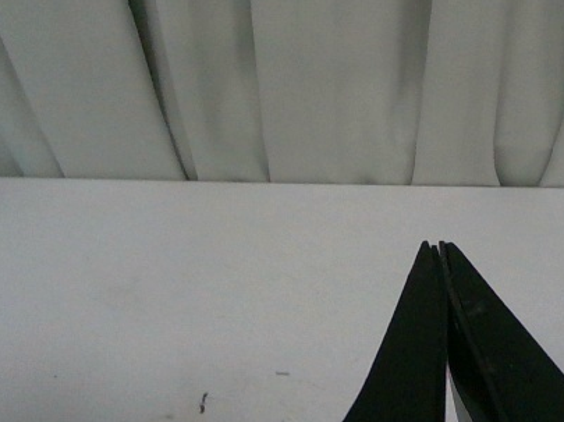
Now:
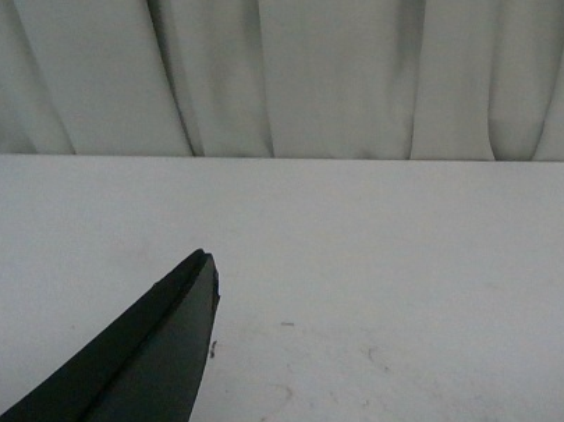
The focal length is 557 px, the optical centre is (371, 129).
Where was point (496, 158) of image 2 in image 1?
[501, 183]
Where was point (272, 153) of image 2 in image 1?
[268, 178]
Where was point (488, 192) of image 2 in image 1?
[493, 221]
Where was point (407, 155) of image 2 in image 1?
[408, 180]
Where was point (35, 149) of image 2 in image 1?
[22, 172]
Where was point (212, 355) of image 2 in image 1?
[202, 410]
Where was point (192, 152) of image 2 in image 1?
[185, 176]
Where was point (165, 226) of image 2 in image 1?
[154, 259]
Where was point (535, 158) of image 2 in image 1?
[542, 183]
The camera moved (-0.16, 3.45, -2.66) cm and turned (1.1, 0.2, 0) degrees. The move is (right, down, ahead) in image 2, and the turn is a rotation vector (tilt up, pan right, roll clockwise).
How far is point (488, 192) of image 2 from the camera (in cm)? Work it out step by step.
In image 1: (493, 221)
Lens distortion: small
Corrected for the turn = (493, 221) rotated by (-1.1, -0.2, 0) degrees = (491, 232)
Shift in y = 232 - 192 = 40 px
Pixels from centre = 232 - 129 = 103 px
Depth = (focal length × move down - pixels from centre × move ahead) / shift = (557 × 3.45 - 103 × (-2.66)) / 40 = (1921.65 - (-273.98)) / 40 = 2195.63 / 40 = 54.9 cm
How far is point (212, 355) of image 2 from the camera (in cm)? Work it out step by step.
In image 1: (202, 410)
Lens distortion: small
Corrected for the turn = (202, 410) rotated by (-1.1, -0.2, 0) degrees = (198, 424)
Shift in y = 424 - 355 = 69 px
Pixels from centre = 424 - 129 = 295 px
Depth = (focal length × move down - pixels from centre × move ahead) / shift = (557 × 3.45 - 295 × (-2.66)) / 69 = (1921.65 - (-784.7)) / 69 = 2706.35 / 69 = 39.2 cm
